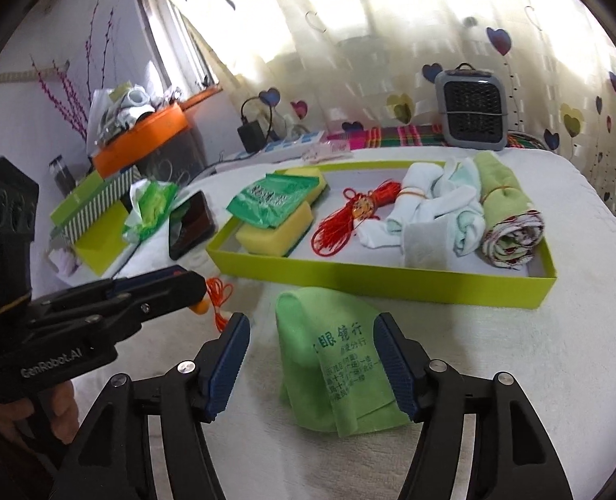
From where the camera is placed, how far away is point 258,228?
0.216 meters

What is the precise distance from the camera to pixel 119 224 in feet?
1.355

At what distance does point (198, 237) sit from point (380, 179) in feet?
0.758

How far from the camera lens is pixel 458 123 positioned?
296mm

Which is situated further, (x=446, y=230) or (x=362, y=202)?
(x=362, y=202)

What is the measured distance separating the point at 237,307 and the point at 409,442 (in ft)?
0.549

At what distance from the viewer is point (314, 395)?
11.5cm

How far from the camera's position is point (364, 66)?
1.254ft

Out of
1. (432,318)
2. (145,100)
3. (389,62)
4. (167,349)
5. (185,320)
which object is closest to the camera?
(432,318)

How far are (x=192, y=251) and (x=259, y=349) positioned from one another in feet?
0.598

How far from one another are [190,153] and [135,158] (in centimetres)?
19.4

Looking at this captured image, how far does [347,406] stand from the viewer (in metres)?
0.106

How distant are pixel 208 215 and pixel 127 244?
27.8 cm

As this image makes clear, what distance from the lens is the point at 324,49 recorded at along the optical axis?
1.181 feet

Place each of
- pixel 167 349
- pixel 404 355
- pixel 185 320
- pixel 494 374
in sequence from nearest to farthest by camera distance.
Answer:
pixel 404 355 < pixel 494 374 < pixel 167 349 < pixel 185 320

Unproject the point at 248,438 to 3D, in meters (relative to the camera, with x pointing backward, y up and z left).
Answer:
(-0.116, -0.116, 0.037)

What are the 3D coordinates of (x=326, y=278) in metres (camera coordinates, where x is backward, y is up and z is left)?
(-0.169, -0.019, -0.012)

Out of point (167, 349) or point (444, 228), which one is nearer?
point (444, 228)

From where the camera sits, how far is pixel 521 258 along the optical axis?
0.128 metres

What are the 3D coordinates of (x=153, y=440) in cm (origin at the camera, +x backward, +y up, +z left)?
(-11.8, -14.6, 11.9)

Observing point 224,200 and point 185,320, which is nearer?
point 185,320

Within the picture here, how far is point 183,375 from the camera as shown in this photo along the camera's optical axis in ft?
0.221

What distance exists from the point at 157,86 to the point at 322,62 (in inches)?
17.74
